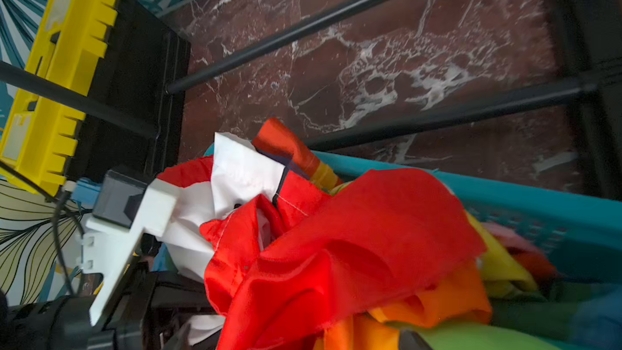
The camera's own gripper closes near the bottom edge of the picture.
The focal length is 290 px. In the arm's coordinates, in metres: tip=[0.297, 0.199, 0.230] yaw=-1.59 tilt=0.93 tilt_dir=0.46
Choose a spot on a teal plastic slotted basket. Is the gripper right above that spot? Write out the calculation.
Teal plastic slotted basket: pixel (607, 241)
Spot straight below the gripper: (354, 327)
Offset right in the picture ≈ 0.114 m
Offset up in the picture ≈ 0.039 m
Picture right, in the arm's axes = (cos(yaw), sin(yaw)) = (cos(-1.59), sin(-1.59)) = (-0.019, -1.000)
Picture up, in the arm's axes = (-sin(yaw), cos(yaw)) = (1.000, -0.019)
Move = offset right × picture right + offset up × picture up = 0.114 × (-0.019, -1.000) + 0.039 × (1.000, -0.019) = (0.037, -0.115) m
Target = tip + move = (0.297, 0.199) + (0.037, -0.115) = (0.334, 0.084) m
Distance to move = √(0.037² + (-0.115)²) = 0.121 m
Lined up (within 0.02 m)? 0.121 ≥ 0.02, so no
